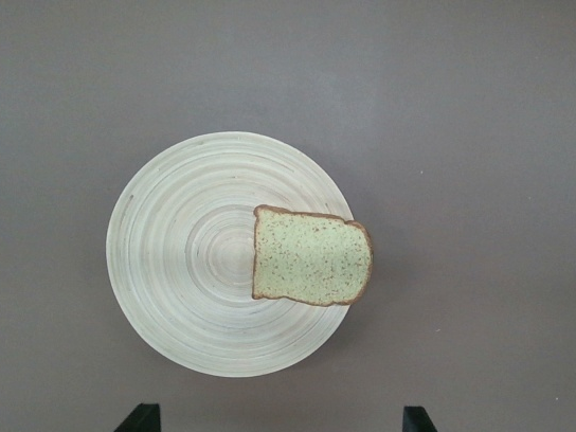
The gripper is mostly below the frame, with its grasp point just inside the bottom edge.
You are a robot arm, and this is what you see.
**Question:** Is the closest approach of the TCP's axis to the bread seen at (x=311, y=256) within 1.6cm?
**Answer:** No

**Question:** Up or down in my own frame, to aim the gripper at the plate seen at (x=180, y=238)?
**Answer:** Up

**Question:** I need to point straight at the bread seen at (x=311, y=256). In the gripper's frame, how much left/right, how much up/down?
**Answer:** Right: 1.3cm; up: 3.6cm

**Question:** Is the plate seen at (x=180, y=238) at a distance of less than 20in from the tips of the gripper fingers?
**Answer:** Yes

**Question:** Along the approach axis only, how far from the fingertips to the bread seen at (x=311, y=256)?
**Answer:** 32.6cm

